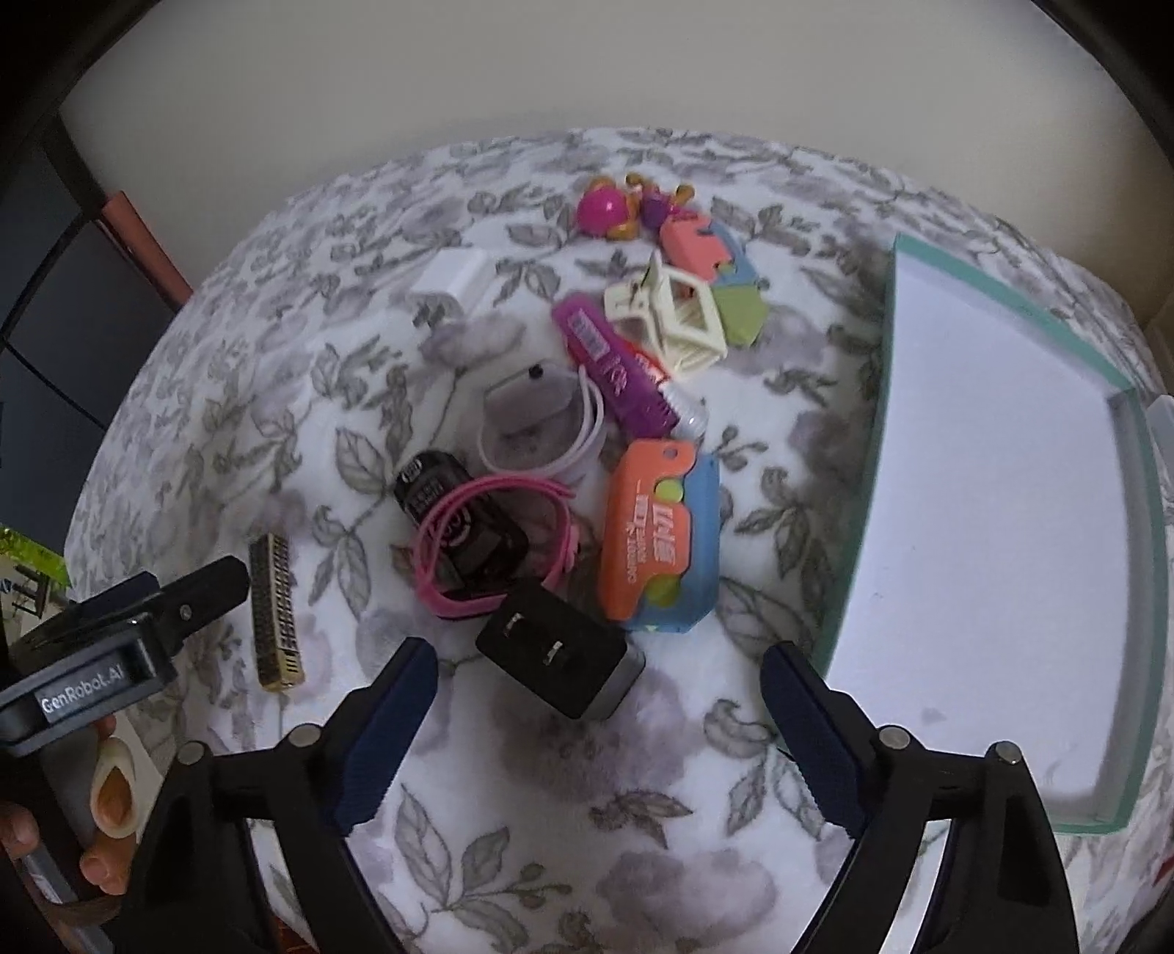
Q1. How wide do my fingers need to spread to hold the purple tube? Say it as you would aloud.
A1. Nineteen millimetres

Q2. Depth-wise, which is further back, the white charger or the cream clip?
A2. The white charger

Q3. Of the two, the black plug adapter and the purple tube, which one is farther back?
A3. The purple tube

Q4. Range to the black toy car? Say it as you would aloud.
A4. One hundred sixty-five millimetres

